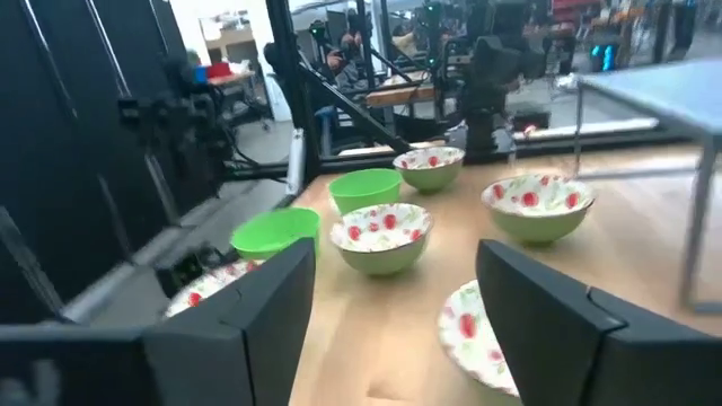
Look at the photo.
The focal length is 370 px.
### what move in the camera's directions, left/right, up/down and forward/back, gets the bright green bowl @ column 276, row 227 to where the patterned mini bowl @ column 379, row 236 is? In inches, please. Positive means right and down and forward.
+5.5, +0.4, -1.1

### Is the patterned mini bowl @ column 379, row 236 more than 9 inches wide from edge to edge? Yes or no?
No

